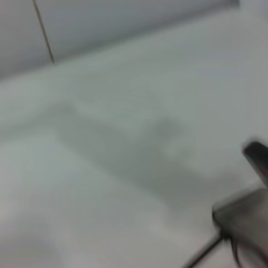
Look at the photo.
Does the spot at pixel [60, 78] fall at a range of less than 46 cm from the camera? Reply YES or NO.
NO
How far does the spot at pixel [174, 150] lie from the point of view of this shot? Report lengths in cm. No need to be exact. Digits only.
60
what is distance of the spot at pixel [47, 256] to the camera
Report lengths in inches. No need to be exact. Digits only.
19
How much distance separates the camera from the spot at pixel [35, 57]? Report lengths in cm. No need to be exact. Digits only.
90
